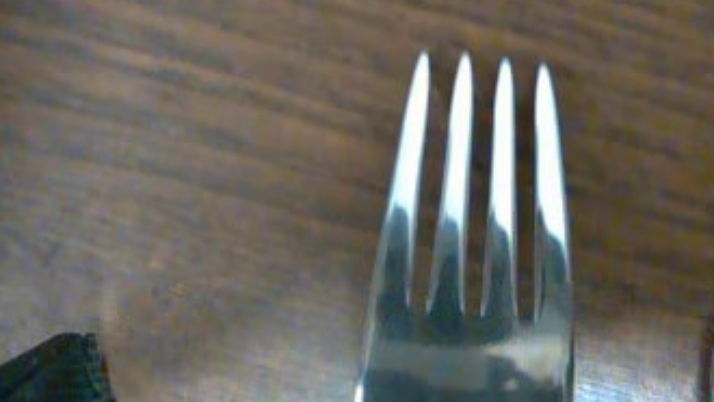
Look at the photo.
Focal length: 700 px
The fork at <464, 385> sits 0.6 cm from the gripper's fingertips.
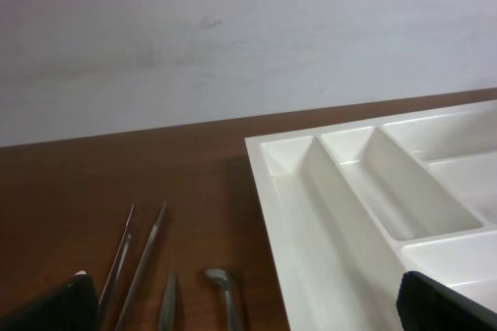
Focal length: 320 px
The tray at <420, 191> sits 30.0 cm from the gripper's fingertips.
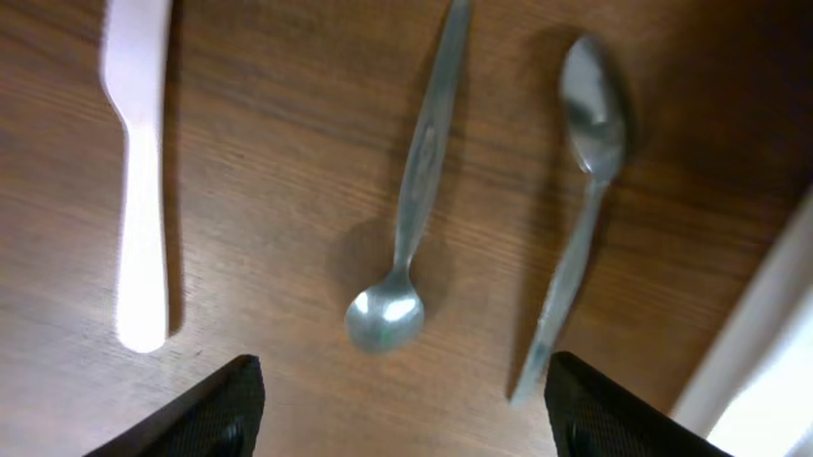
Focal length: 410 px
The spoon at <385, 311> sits 6.5 cm from the gripper's fingertips.
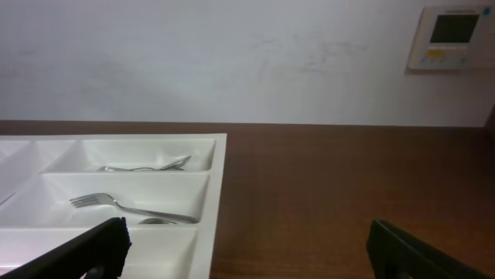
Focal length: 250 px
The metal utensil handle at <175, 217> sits 27.1 cm from the gripper's fingertips.
